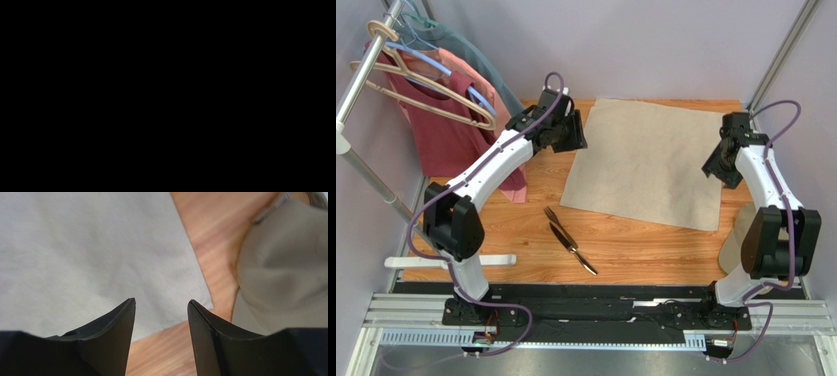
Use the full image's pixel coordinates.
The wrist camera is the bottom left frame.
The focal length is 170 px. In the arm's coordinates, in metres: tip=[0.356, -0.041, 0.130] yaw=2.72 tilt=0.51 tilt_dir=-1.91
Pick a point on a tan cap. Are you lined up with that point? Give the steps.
Tan cap: pixel (285, 264)
Where the gripper would land: (165, 267)
Error right in the image ≈ 0.135 m
Error up in the image ≈ 0.022 m
Image right, in the arm's axes = (cos(yaw), sin(yaw)) = (cos(2.72), sin(2.72)) = (-0.912, 0.409)
Image up, in the arm's axes = (-sin(yaw), cos(yaw)) = (-0.409, -0.912)
Move = error right · image right + error up · image up = 0.135 · (-0.912, 0.409) + 0.022 · (-0.409, -0.912) = (-0.132, 0.035) m
Target = tip + move = (0.356, -0.041) + (-0.132, 0.035) = (0.224, -0.006) m
Length of the move = √((-0.132)² + 0.035²) = 0.137 m
Lined up (within 0.02 m)? 0.137 ≥ 0.02, so no
